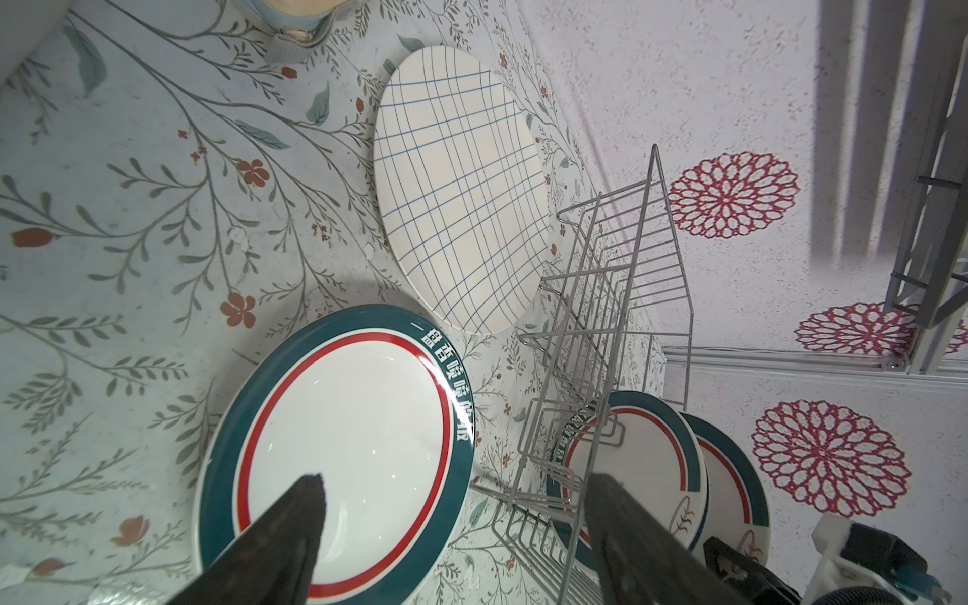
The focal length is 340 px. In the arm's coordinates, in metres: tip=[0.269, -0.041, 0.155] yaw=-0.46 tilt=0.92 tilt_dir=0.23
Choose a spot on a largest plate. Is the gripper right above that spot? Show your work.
Largest plate: pixel (354, 406)
Where the gripper would land: (452, 496)
Offset right in the picture ~ 0.055 m, after correcting for the viewing angle (in raw pixels, the point is left of the landing spot)
Offset up in the picture ~ -0.009 m, after correcting for the viewing angle (in raw pixels, the point is above the landing spot)
Picture right, in the arm's axes = (cos(yaw), sin(yaw)) = (cos(-0.46), sin(-0.46)) = (0.896, -0.444)
Picture up, in the arm's axes = (-sin(yaw), cos(yaw)) = (0.444, 0.896)
Move = offset right * picture right + offset up * picture up = 0.055 * (0.896, -0.444) + (-0.009) * (0.444, 0.896) = (0.045, -0.032) m
New position = tip + move = (0.269, -0.041) + (0.045, -0.032) = (0.314, -0.073) m
Length of the move = sqrt(0.045**2 + (-0.032)**2) = 0.055 m
Lined up (within 0.02 m)? 0.055 >= 0.02, so no
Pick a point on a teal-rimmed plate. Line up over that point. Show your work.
Teal-rimmed plate: pixel (657, 465)
Where the gripper would land: (452, 496)
Offset right in the picture ~ 0.318 m
Offset up in the picture ~ -0.088 m, after correcting for the viewing angle (in raw pixels, the point is above the landing spot)
Picture right, in the arm's axes = (cos(yaw), sin(yaw)) = (cos(-0.46), sin(-0.46)) = (0.896, -0.444)
Picture up, in the arm's axes = (-sin(yaw), cos(yaw)) = (0.444, 0.896)
Move = offset right * picture right + offset up * picture up = 0.318 * (0.896, -0.444) + (-0.088) * (0.444, 0.896) = (0.246, -0.220) m
New position = tip + move = (0.269, -0.041) + (0.246, -0.220) = (0.515, -0.261) m
Length of the move = sqrt(0.246**2 + (-0.220)**2) = 0.330 m
Lined up before the move (within 0.02 m)? 0.330 >= 0.02, so no
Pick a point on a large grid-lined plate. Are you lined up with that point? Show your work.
Large grid-lined plate: pixel (462, 192)
Where the gripper would land: (452, 496)
Offset right in the picture ~ 0.162 m
Offset up in the picture ~ 0.162 m
Picture right, in the arm's axes = (cos(yaw), sin(yaw)) = (cos(-0.46), sin(-0.46)) = (0.896, -0.444)
Picture up, in the arm's axes = (-sin(yaw), cos(yaw)) = (0.444, 0.896)
Move = offset right * picture right + offset up * picture up = 0.162 * (0.896, -0.444) + 0.162 * (0.444, 0.896) = (0.217, 0.073) m
New position = tip + move = (0.269, -0.041) + (0.217, 0.073) = (0.486, 0.032) m
Length of the move = sqrt(0.217**2 + 0.073**2) = 0.229 m
Lined up (within 0.02 m)? 0.229 >= 0.02, so no
